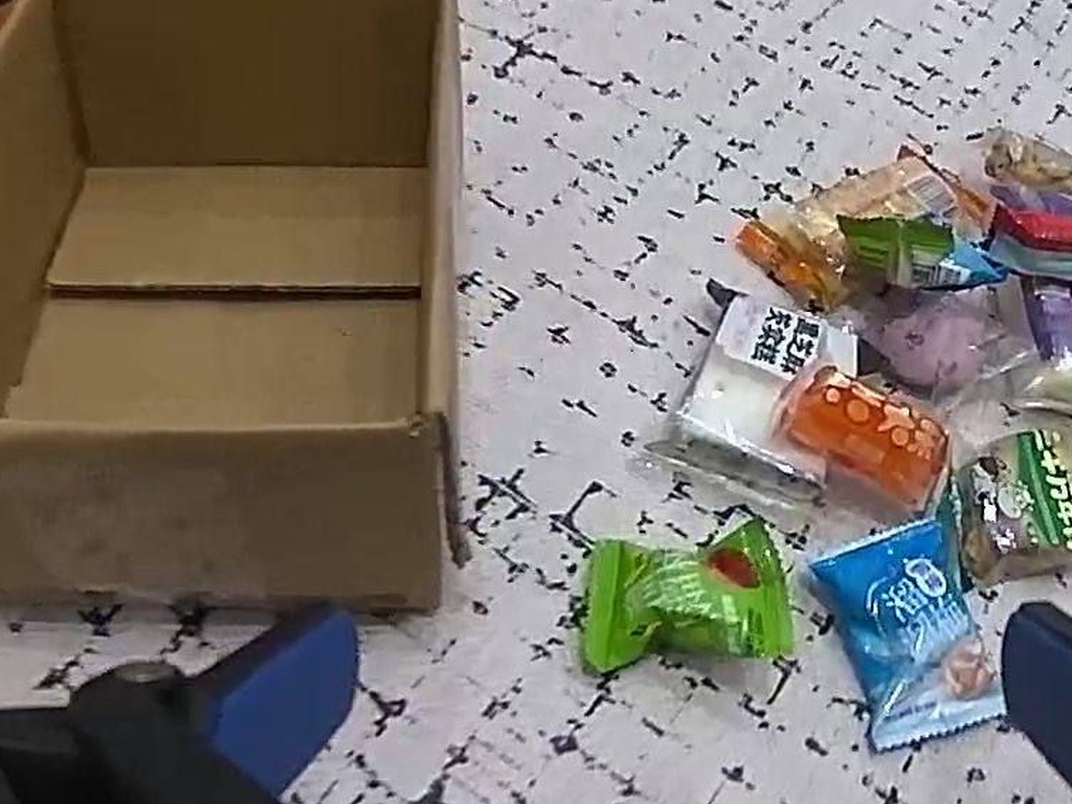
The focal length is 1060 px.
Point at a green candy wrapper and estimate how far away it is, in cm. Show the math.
Position in the image: (685, 594)
Opposite edges: (584, 605), (789, 587)
Apparent size = √((789 − 584)² + (605 − 587)²) = 206 px
Actual size ≈ 6.1 cm
Depth = focal length × actual size ÷ apparent size = 1060 × 6.1 ÷ 206 = 31.4 cm
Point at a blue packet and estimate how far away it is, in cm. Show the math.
Position in the image: (908, 621)
Opposite edges: (848, 659), (972, 615)
Apparent size = √((972 − 848)² + (659 − 615)²) = 132 px
Actual size ≈ 4.1 cm
Depth = focal length × actual size ÷ apparent size = 1060 × 4.1 ÷ 132 = 32.9 cm
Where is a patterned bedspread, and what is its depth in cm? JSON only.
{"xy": [834, 13], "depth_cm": 54.5}
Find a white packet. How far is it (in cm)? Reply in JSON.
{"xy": [763, 369], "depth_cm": 35.8}
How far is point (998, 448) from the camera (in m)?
0.355
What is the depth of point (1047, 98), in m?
0.541
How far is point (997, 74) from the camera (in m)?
0.541
